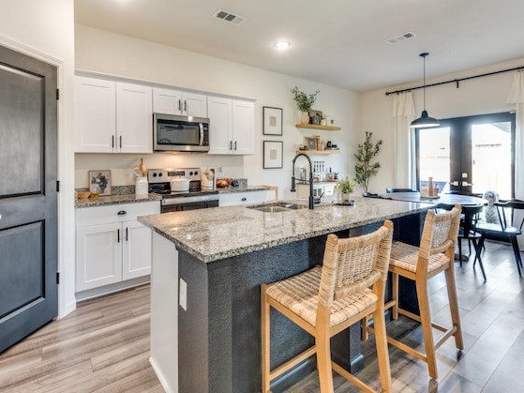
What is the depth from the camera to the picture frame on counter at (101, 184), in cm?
341.4
